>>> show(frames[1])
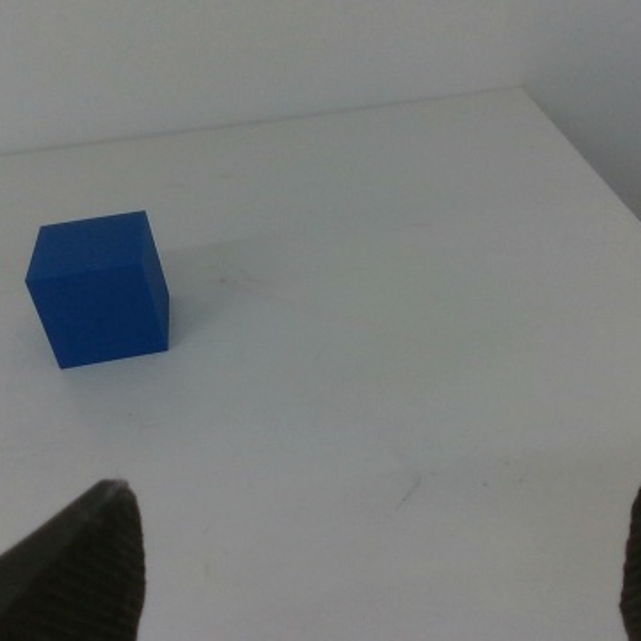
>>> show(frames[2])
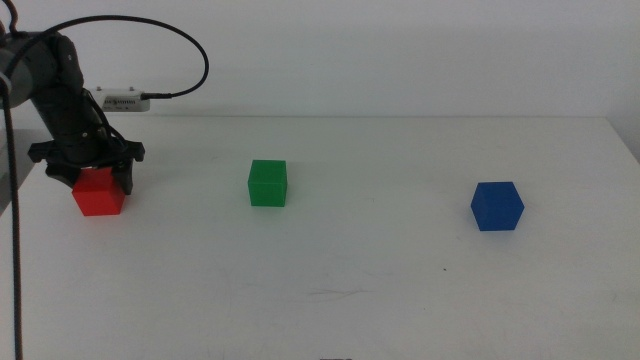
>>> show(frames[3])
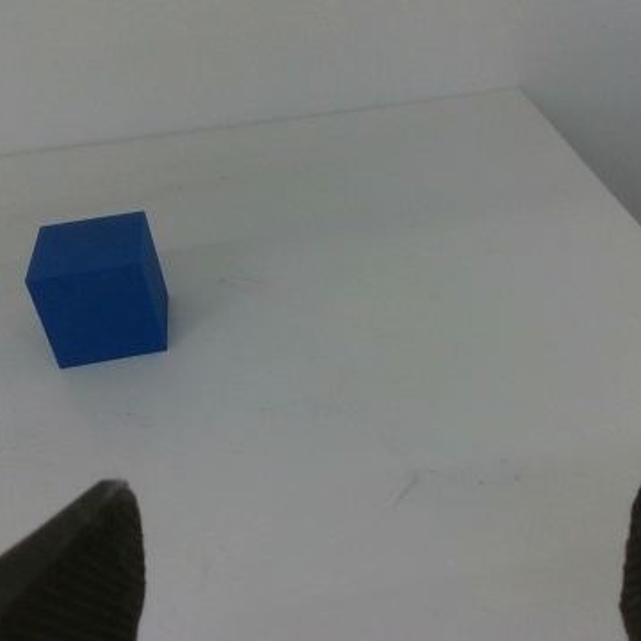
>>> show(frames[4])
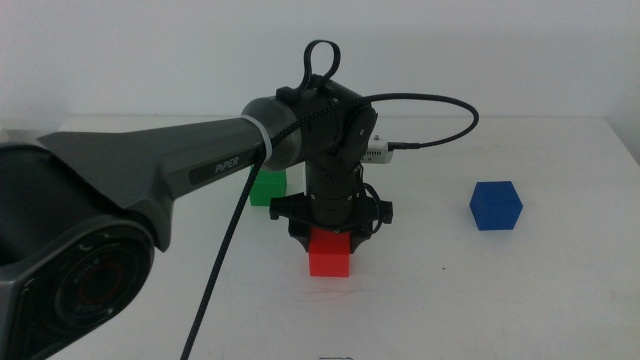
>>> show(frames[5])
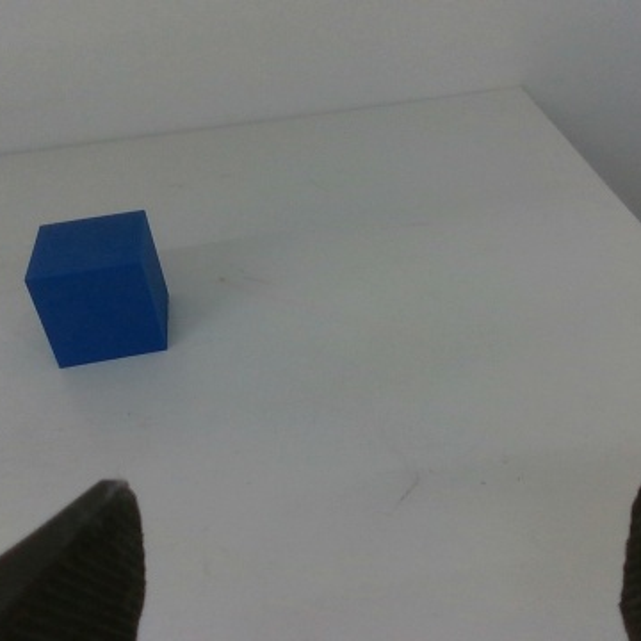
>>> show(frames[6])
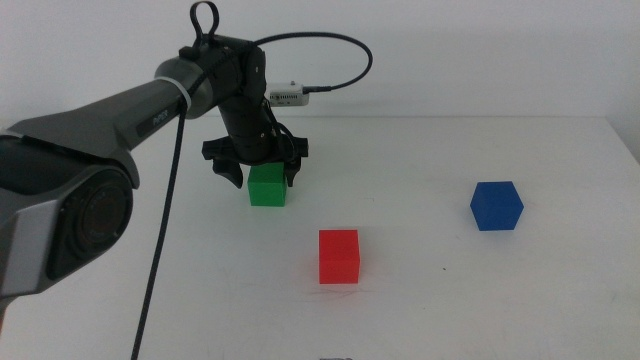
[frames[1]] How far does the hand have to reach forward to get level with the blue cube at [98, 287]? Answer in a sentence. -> The along-axis distance from the fingertips to the blue cube at [98, 287] works out to 9.5 in.
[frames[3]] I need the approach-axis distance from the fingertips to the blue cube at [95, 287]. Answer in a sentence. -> The blue cube at [95, 287] lies ahead of the gripper tips, along the gripper axis, by 9.6 in.
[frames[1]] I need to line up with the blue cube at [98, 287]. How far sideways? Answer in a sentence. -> Compared with the fingertips, the blue cube at [98, 287] sits off to the side by 4.6 in left.
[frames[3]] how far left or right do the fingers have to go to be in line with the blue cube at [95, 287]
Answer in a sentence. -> In the left-right direction, the blue cube at [95, 287] is displaced from the claw by 4.6 in left.
